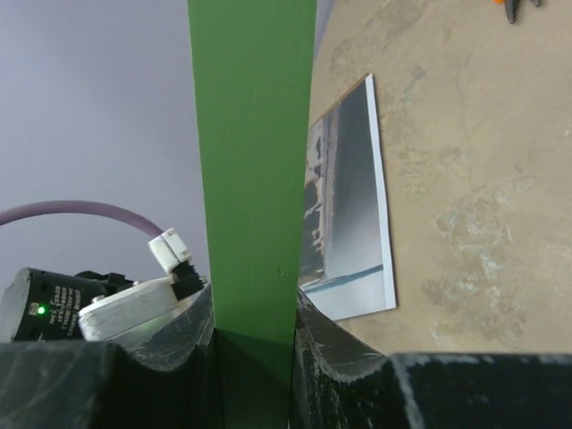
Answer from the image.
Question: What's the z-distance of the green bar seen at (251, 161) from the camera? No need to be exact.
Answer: 3 in.

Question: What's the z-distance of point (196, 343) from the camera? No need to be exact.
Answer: 3 in.

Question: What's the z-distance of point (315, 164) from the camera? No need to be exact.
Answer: 30 in.

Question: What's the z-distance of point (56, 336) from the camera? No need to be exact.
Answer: 9 in.

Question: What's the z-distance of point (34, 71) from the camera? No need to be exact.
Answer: 27 in.

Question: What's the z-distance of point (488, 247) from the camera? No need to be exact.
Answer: 17 in.

